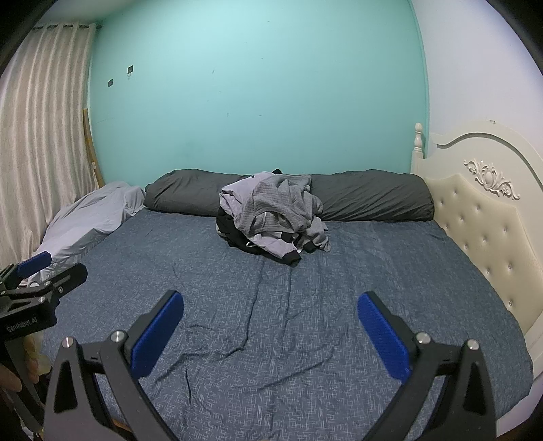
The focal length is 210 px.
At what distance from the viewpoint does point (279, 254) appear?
793 millimetres

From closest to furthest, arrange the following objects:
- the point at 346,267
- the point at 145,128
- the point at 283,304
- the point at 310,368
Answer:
the point at 310,368
the point at 283,304
the point at 346,267
the point at 145,128

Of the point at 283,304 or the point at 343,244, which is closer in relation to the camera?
the point at 283,304

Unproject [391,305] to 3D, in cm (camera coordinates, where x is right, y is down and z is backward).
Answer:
(38.9, 23.8, -56.0)

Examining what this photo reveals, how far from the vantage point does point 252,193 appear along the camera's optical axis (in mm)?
850

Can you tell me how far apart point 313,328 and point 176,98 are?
162.9 centimetres

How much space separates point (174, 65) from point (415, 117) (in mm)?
1773

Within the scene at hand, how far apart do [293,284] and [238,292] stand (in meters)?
0.192

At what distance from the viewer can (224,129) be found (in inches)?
50.17

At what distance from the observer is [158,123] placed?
4.215 feet

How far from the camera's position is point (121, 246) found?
0.912 m

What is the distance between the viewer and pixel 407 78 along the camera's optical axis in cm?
88.8

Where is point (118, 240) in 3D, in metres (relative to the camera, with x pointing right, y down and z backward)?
(-0.877, 0.048, -0.966)

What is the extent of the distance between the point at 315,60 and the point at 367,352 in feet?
4.940

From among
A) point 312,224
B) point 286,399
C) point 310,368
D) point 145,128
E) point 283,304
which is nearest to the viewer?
point 286,399

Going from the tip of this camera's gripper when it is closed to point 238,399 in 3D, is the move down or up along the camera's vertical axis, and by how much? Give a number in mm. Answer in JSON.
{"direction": "down", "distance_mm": 347}

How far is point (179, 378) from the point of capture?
0.390 metres

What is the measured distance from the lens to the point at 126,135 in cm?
134.3

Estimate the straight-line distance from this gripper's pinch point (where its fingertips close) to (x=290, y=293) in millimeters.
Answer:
561

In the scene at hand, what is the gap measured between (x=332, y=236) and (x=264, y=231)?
0.338 metres

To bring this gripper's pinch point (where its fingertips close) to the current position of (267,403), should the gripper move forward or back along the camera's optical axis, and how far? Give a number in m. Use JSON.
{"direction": "forward", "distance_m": 0.219}

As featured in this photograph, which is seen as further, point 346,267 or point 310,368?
point 346,267

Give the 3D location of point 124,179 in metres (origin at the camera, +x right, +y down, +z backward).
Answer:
(-1.356, -0.486, -1.536)

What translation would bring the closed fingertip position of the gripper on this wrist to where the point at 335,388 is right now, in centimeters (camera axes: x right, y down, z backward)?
(14.9, 32.9, -23.9)

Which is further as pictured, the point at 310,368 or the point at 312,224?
the point at 312,224

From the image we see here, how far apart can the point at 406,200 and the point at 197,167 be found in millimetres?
1397

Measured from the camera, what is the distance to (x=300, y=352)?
1.558 ft
